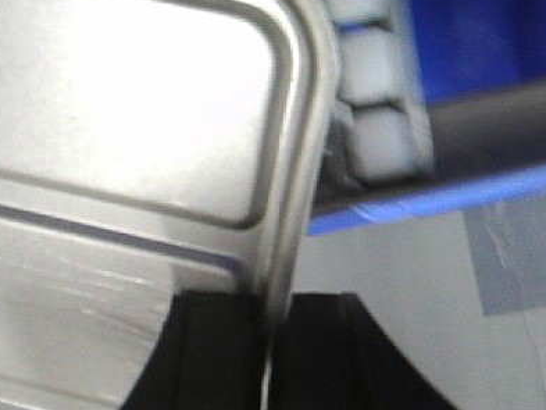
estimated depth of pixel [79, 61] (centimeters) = 12
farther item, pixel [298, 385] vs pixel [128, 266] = pixel [128, 266]
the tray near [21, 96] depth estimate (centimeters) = 12
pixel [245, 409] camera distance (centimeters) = 9
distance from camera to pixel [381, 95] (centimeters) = 27
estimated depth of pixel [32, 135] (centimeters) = 13
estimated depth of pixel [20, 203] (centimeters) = 13
